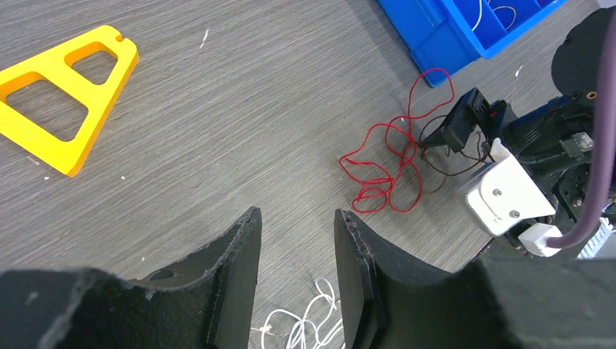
Q1. From the camera's view, which side of the gripper is the yellow triangle on, left or right?
A1. left

Q2. To fix the centring error on the yellow triangle, should the camera be rotated left or right?
A2. left

